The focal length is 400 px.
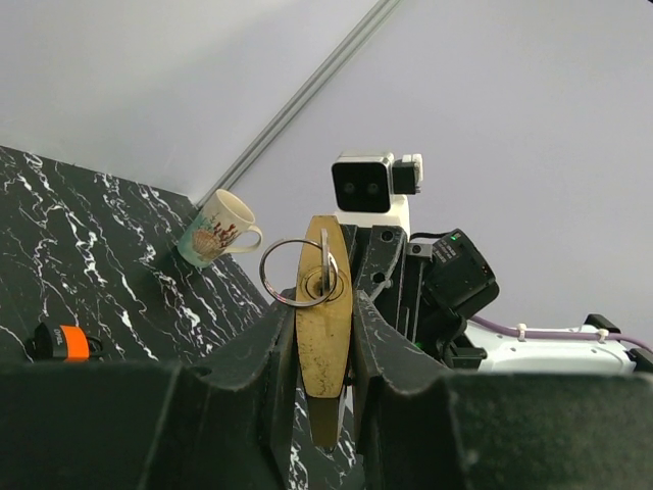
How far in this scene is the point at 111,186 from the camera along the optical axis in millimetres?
751

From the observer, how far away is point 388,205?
29.2 centimetres

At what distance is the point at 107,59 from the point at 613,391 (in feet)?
2.447

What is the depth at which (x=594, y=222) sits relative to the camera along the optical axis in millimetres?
741

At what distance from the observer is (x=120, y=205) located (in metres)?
0.725

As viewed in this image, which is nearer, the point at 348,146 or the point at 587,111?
the point at 587,111

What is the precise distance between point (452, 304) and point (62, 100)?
64.9 cm

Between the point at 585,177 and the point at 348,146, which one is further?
the point at 348,146

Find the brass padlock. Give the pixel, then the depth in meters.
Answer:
(324, 352), 0.117 meters

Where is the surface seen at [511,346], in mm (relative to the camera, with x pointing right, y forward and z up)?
(181, 390, -96)

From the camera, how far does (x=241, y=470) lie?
0.197 ft

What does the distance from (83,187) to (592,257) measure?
927mm

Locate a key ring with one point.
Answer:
(291, 274)

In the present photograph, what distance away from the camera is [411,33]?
0.895m

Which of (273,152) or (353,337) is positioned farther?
(273,152)

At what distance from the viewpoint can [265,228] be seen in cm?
98.5

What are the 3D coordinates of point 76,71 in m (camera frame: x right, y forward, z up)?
(-0.379, 0.591, 0.266)

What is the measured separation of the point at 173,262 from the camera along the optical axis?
2.370 feet

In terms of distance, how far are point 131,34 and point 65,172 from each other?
25.6 centimetres
